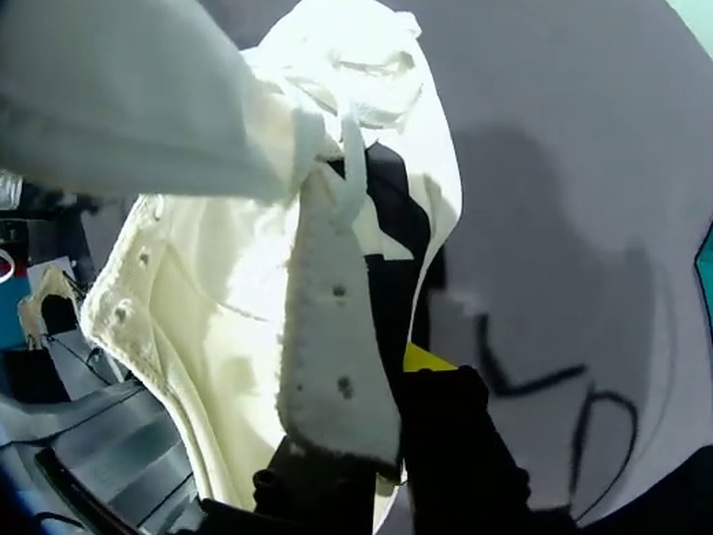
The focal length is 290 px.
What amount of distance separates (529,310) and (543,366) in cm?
5.7

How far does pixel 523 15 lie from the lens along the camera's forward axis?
6.48 inches

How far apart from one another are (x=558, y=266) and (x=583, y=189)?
69 mm

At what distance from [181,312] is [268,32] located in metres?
0.286

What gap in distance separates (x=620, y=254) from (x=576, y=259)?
0.052m

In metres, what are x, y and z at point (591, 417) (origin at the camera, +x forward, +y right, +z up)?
(0.195, 0.231, -0.167)

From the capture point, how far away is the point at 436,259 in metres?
0.212

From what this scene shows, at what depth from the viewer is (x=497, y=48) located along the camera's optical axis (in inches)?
7.02

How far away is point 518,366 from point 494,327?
46 mm

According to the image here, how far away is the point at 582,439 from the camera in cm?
19.9

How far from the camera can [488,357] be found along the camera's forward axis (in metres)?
0.212

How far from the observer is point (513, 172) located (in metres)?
0.191

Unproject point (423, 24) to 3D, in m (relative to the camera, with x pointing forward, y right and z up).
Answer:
(0.189, 0.054, 0.218)

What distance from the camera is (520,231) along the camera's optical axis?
0.196 metres

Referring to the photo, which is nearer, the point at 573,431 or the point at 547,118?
the point at 547,118

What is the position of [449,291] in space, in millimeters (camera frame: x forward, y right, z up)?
(213, 70, -19)

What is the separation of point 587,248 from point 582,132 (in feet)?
0.335

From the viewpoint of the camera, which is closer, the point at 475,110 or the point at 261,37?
the point at 475,110

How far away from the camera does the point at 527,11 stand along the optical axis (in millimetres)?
162

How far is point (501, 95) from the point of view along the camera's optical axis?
0.606 ft
